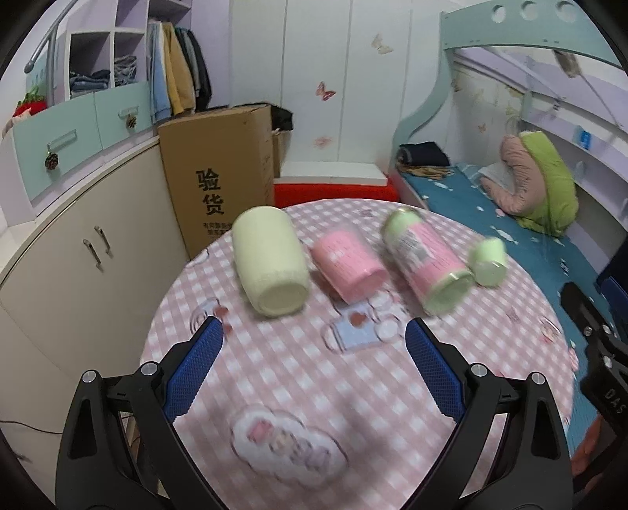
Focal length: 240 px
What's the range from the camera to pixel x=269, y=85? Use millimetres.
Close to 1210 millimetres.
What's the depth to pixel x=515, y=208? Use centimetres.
Roughly 99 centimetres from the viewpoint.
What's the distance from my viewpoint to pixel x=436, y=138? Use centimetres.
Approximately 142 centimetres.
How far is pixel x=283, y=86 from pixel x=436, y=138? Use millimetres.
roughly 1093 millimetres
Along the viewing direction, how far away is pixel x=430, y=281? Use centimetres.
It's roughly 22 centimetres from the lens.
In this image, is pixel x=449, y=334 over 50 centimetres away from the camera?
No
